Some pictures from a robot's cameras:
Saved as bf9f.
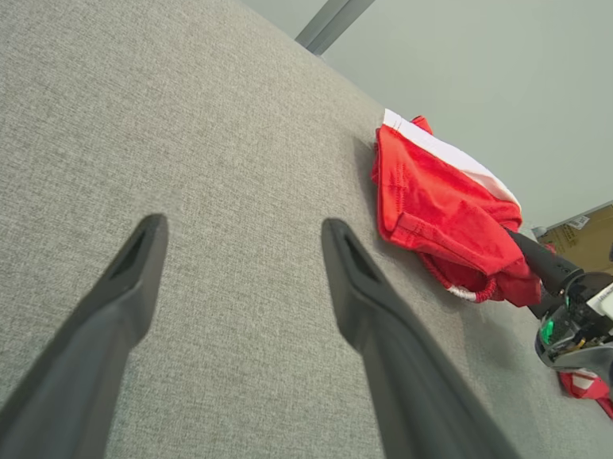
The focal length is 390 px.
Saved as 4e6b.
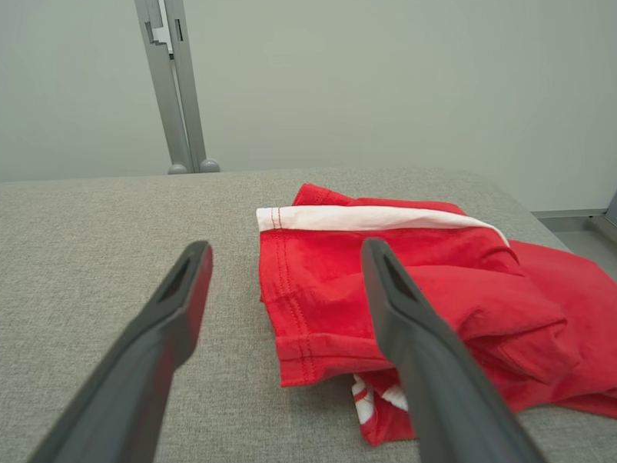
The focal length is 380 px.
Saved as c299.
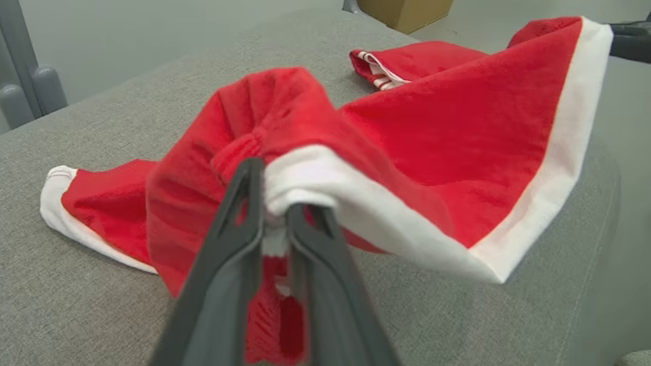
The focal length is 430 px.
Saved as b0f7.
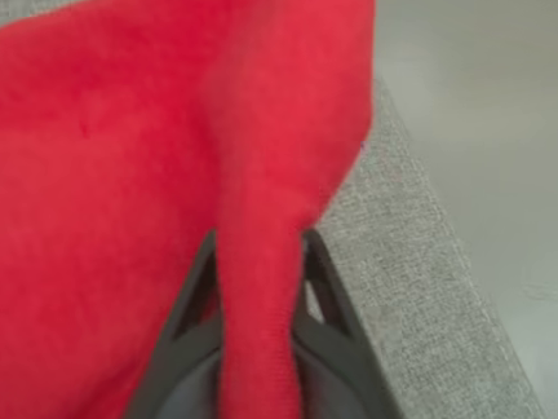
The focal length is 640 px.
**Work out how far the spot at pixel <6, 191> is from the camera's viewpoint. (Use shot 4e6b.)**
Depth: 373 millimeters.

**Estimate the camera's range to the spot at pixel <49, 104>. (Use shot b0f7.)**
Approximately 151 millimeters.

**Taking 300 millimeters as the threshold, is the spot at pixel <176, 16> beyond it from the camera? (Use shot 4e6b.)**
Yes.

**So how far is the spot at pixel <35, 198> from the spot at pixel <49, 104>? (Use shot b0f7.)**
Approximately 25 millimeters.

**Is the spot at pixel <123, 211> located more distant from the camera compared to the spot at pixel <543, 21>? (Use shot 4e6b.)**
No.

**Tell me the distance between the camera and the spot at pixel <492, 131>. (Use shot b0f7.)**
Roughly 665 millimeters.

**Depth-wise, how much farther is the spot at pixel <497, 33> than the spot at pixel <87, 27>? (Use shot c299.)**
The spot at pixel <497, 33> sits 931 millimeters further back.

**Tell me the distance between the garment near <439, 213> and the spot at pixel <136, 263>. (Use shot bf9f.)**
They're about 288 millimeters apart.

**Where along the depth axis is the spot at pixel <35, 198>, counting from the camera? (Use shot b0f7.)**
Depth: 142 millimeters.

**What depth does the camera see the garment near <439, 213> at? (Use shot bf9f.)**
It's 333 millimeters away.

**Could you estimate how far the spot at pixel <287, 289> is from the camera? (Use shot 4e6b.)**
204 millimeters from the camera.

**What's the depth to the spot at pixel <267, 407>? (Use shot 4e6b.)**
The camera is 210 millimeters from the spot at pixel <267, 407>.

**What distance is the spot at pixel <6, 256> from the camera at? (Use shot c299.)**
I'd estimate 269 millimeters.

